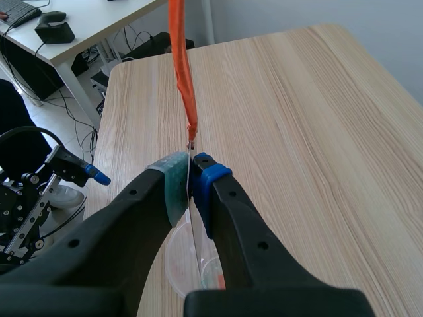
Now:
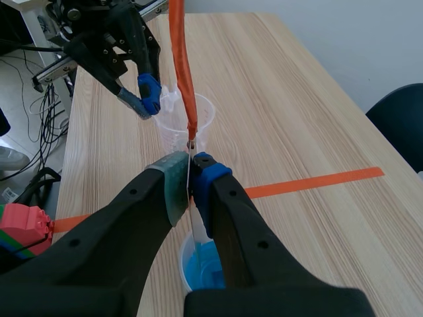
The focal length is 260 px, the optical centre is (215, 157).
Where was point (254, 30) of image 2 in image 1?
[311, 55]
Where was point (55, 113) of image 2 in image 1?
hidden
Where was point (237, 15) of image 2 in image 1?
[288, 34]
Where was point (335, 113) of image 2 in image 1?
out of view
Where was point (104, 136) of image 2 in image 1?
hidden
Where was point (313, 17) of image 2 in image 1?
[395, 17]
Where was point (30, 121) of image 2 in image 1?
[85, 152]
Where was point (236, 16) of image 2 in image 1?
[287, 36]
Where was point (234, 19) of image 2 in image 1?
[285, 41]
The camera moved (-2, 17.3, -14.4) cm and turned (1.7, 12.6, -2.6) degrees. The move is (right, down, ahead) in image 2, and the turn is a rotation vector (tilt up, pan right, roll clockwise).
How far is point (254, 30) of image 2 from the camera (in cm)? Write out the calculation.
Match in image 1: (311, 55)
Lens distortion: small
With the camera's turn undone = (311, 55) rotated by (-1.7, -12.6, 2.6) degrees = (253, 72)
Disparity in y = 72 - 30 = 42 px
Pixels from centre = 72 - 157 = -85 px
Depth = (focal length * move down - pixels from centre * move ahead) / disparity = (260 * 17.3 - (-85) * (-14.4)) / 42 = (4498 - 1224) / 42 = 3274 / 42 = 78.0 cm
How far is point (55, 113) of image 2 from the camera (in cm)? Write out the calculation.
Match in image 1: hidden, so can't triangulate
Estimated depth ≈ 132.4 cm
